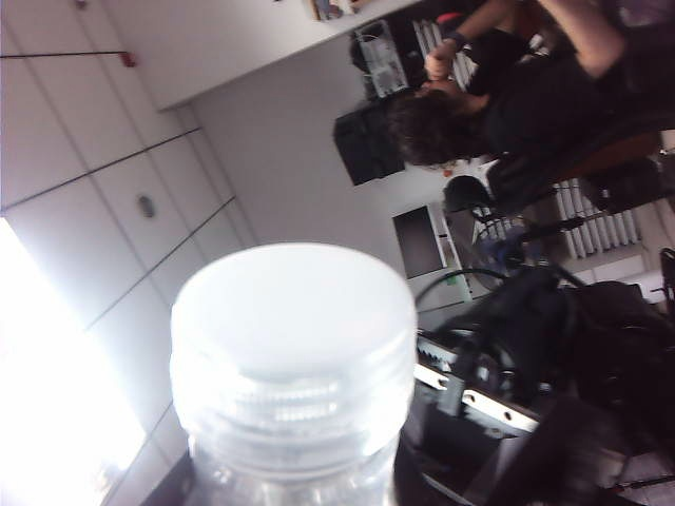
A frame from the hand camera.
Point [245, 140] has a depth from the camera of 293 centimeters.
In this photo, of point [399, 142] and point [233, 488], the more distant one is point [399, 142].
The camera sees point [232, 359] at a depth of 7 centimeters.
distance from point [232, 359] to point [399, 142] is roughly 141 centimeters
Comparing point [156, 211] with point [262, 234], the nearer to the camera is point [156, 211].
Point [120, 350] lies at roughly 197 centimeters from the camera.
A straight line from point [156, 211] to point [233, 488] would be 253 centimeters long.
